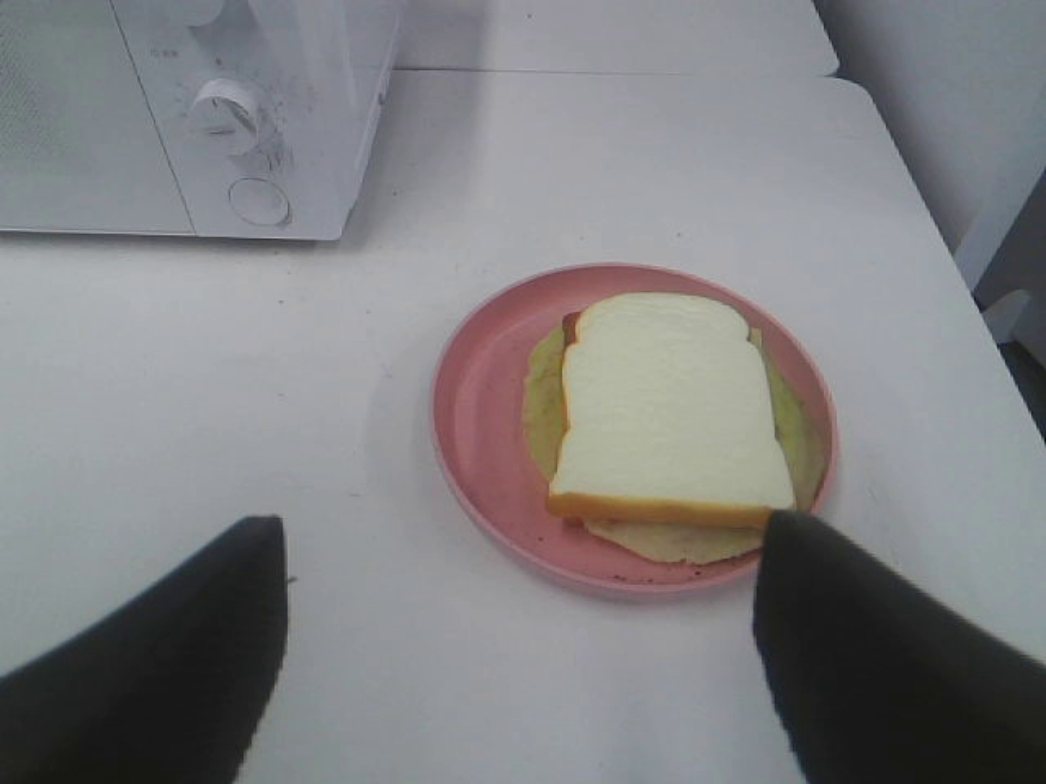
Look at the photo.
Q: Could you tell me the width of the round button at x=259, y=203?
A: 36 mm
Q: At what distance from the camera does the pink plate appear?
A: 417 mm
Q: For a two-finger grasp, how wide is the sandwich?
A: 142 mm
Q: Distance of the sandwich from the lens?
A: 385 mm
